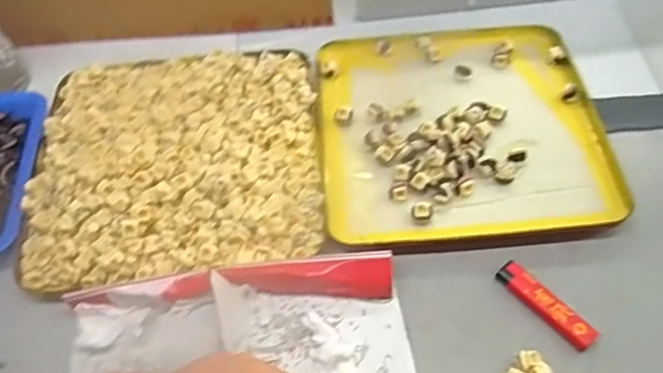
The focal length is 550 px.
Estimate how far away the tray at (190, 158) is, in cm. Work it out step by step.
Endpoints: (24, 195), (323, 195)
Actual size: about 25.6 cm
Apparent size = 323 - 24 = 299 px
Depth = focal length * actual size / apparent size = 550 * 25.6 / 299 = 47.1 cm
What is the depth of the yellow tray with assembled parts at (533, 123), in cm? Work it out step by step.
Endpoints: (318, 139), (609, 141)
Actual size: about 25.7 cm
Apparent size = sqrt((609 - 318)^2 + (141 - 139)^2) = 291 px
Depth = focal length * actual size / apparent size = 550 * 25.7 / 291 = 48.6 cm
